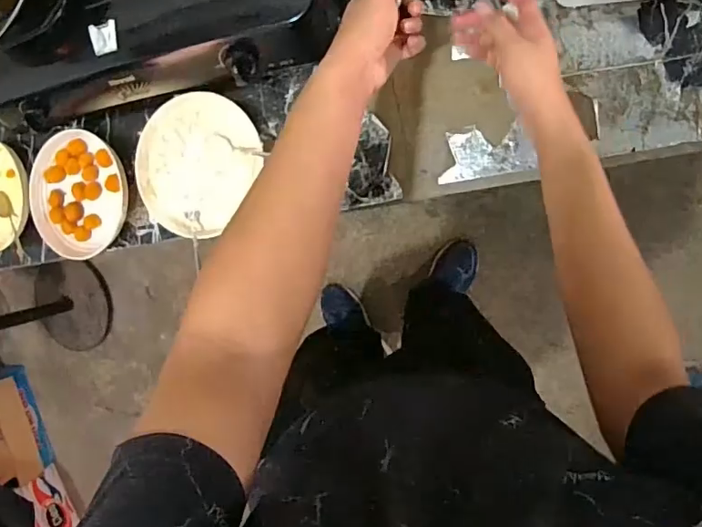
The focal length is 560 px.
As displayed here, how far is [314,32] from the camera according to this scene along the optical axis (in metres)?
0.637

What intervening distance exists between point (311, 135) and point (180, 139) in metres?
0.379

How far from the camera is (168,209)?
75.5cm

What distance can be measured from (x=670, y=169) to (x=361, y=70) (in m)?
1.299

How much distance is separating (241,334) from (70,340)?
1.688 meters

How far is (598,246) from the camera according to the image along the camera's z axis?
17.12 inches

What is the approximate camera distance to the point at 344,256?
1.565 meters

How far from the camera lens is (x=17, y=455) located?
1.648 m

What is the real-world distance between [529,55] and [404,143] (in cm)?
25.8

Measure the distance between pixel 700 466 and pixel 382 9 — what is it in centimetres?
44.8

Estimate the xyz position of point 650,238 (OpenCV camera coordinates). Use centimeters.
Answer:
(83.9, -5.2, 140.9)

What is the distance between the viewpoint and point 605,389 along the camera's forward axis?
43.6cm

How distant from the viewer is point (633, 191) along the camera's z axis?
4.606 feet

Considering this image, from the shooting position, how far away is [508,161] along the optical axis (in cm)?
67.2

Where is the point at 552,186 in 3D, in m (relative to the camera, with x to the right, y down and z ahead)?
(0.179, -0.066, 0.468)

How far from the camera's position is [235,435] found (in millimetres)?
342

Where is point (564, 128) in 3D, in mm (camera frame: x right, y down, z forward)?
(187, -116, 454)
